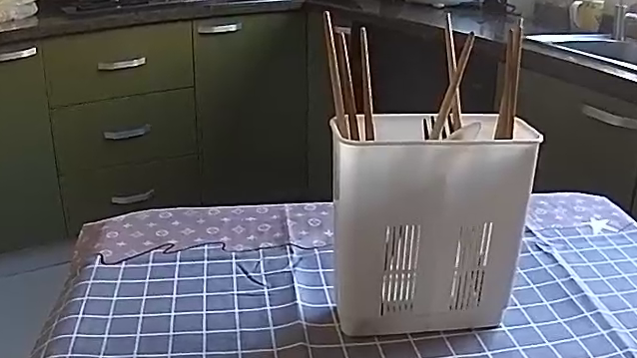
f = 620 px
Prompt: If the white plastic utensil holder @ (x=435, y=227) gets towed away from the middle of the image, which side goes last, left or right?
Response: left

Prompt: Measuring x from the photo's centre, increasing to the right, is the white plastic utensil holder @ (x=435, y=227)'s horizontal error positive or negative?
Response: positive

